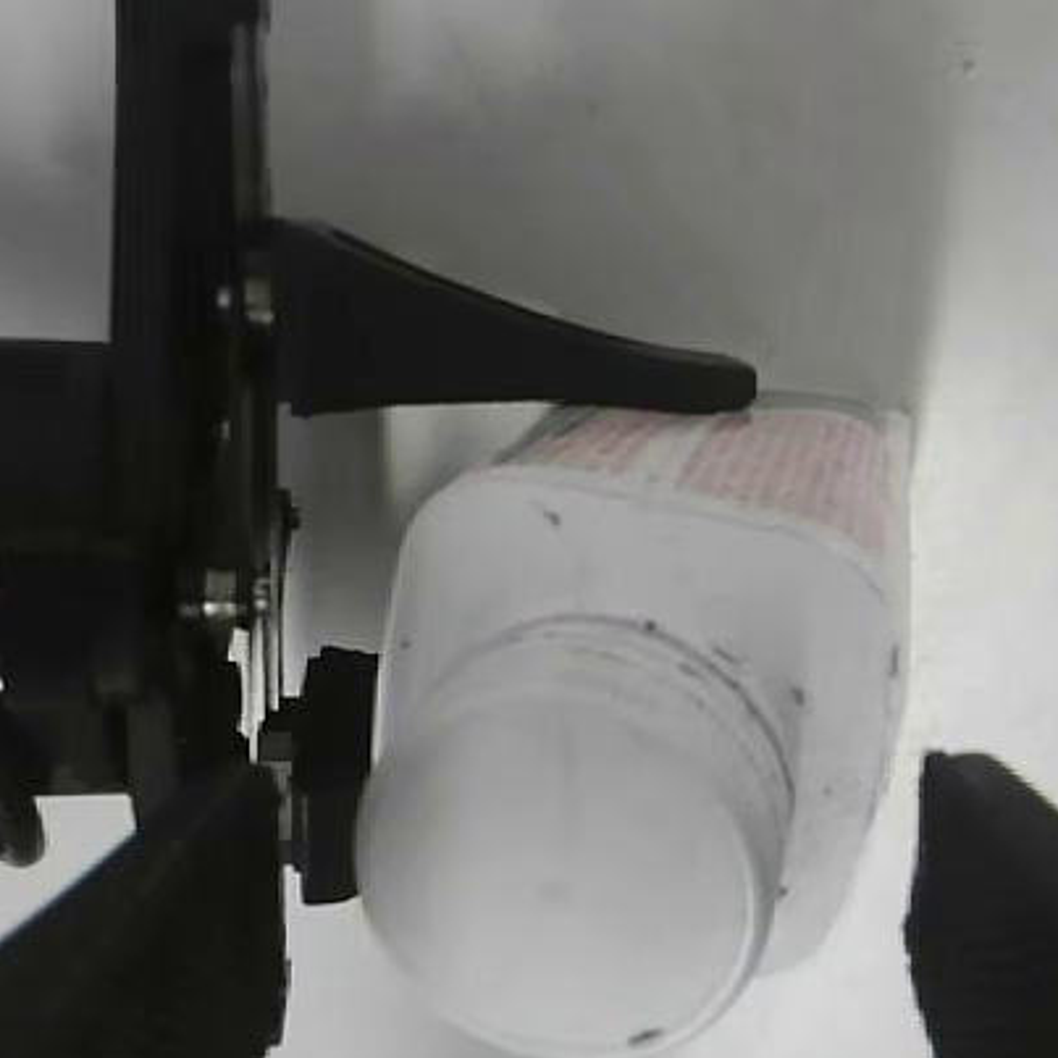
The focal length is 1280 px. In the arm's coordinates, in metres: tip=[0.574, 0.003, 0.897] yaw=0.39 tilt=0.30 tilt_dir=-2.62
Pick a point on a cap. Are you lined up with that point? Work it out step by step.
Cap: pixel (568, 880)
Spot straight below the gripper: (599, 852)
Offset right in the picture ≈ 0.001 m
Offset up in the picture ≈ 0.008 m, after correcting for the viewing angle (in raw pixels, the point is below the landing spot)
Picture right, in the arm's axes = (cos(yaw), sin(yaw)) = (cos(0.39), sin(0.39)) = (0.925, 0.380)
Picture up, in the arm's axes = (-sin(yaw), cos(yaw)) = (-0.380, 0.925)
Move = offset right · picture right + offset up · picture up = 0.001 · (0.925, 0.380) + 0.008 · (-0.380, 0.925) = (-0.002, 0.008) m
Target = tip + move = (0.574, 0.003) + (-0.002, 0.008) = (0.572, 0.011) m
Distance to move = √((-0.002)² + 0.008²) = 0.008 m
Lined up (within 0.02 m)? 0.008 < 0.02, so yes
